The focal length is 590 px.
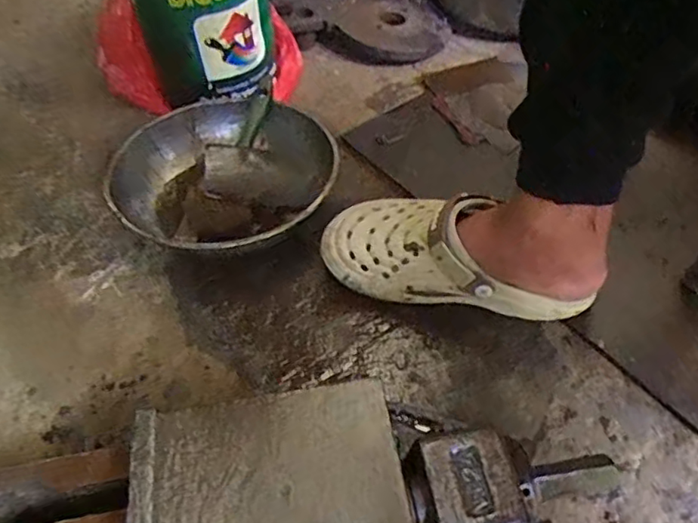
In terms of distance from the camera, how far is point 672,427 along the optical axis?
50.1cm

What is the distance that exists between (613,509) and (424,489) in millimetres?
192

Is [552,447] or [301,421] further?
[552,447]

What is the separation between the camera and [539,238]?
497 millimetres

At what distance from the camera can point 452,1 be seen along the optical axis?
35.66 inches

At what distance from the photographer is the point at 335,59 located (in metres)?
0.902

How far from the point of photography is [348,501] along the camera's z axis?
365 mm

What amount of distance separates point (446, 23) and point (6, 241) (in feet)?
2.225

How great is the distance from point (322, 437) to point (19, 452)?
0.313 m

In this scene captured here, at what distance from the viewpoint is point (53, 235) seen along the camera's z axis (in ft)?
2.360

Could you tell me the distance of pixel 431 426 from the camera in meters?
0.477

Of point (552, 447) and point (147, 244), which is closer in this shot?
point (552, 447)

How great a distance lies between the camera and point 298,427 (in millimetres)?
397

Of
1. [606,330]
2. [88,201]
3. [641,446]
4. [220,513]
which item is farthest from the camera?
[88,201]

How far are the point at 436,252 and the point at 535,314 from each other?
0.115 metres

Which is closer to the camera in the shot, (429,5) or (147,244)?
(147,244)

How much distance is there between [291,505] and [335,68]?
68.3 centimetres

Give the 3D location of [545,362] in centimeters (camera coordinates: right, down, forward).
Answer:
(18.4, 9.5, 54.7)

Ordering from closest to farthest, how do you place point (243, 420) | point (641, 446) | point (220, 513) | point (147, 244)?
point (220, 513), point (243, 420), point (641, 446), point (147, 244)

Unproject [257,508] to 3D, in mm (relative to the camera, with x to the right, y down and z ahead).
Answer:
(-57, 154, 364)

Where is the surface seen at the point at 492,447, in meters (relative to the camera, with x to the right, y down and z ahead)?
(0.093, 0.120, 0.374)

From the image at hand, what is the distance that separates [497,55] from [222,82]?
40.0 centimetres

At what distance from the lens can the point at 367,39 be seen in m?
0.895
